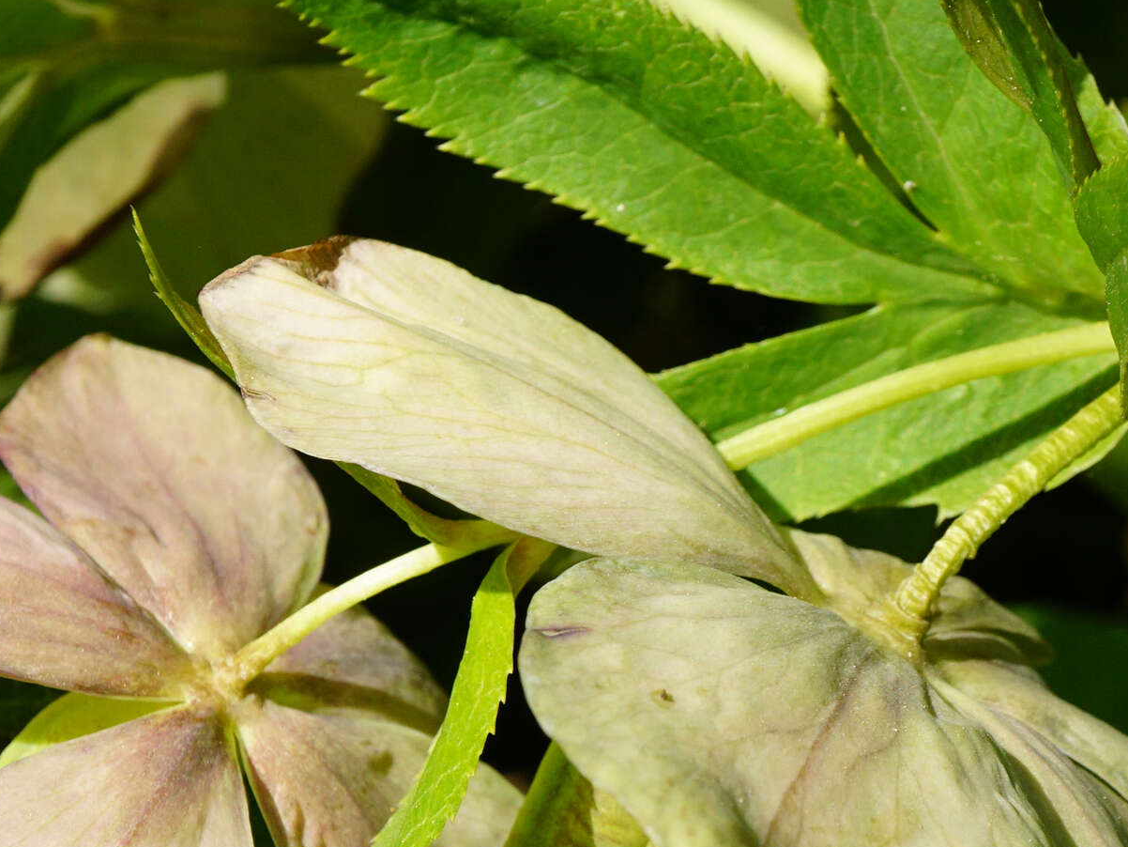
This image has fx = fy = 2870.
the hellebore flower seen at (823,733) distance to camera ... 0.14 m
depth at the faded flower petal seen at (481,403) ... 0.15 m
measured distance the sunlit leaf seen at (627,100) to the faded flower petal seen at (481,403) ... 0.04 m
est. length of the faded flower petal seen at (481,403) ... 0.03 m
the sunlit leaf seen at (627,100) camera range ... 0.18 m
